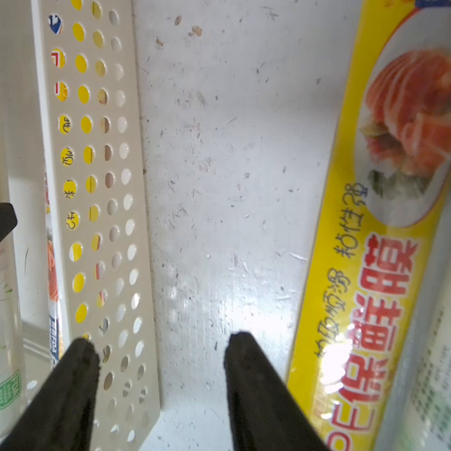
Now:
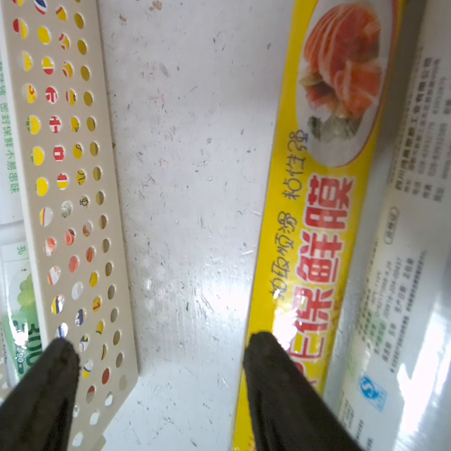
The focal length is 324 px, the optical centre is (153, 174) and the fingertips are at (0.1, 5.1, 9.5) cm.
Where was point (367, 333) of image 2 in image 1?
[428, 413]
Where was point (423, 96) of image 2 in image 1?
out of view
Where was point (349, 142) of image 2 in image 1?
[416, 201]
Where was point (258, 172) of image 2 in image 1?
[300, 214]
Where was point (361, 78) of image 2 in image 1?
[434, 132]
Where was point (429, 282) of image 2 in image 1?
out of view
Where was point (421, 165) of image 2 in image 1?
out of view
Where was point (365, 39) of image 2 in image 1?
[441, 90]
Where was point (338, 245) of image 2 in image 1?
[396, 312]
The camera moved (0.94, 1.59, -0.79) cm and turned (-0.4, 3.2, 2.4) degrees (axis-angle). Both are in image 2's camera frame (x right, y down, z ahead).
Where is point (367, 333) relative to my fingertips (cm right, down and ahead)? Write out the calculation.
Match in image 1: (428, 413)
Lens distortion: small
Corrected for the turn = (428, 413) rotated by (0.4, -3.2, -2.4) degrees = (406, 388)
Disparity in y = 388 - 333 = 55 px
Pixels from centre = 388 - 174 = 214 px
Depth = (focal length * move down - pixels from centre * move ahead) / disparity = (324 * 1.59 - 214 * (-0.79)) / 55 = (515.16 - (-169.06)) / 55 = 684.22 / 55 = 12.4 cm
Right of the camera ≈ 8.2 cm
Down from the camera ≈ 5.7 cm
From the fingertips = (right, down, depth) - fingertips = (8.2, 5.7, 12.4) - (0.1, 5.1, 9.5) = (8.1, 0.6, 2.9) cm
If I closed now, would that point be between the fingertips? no
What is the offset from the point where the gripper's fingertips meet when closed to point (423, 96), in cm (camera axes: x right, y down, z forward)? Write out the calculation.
Match in image 1: out of view, so can't triangulate
Estimated depth ≈ 11.4 cm
Right of the camera = (x - centre x) * depth / focal length = (423 - 153) * 11.4 / 324 = 9.5 cm
Down from the camera = (y - centre y) * depth / focal length = (96 - 174) * 11.4 / 324 = -2.7 cm
From the fingertips = (right, down, depth) - fingertips = (9.5, -2.7, 11.4) - (0.1, 5.1, 9.5) = (9.4, -7.8, 1.9) cm
If I closed now, would that point be between the fingertips? no
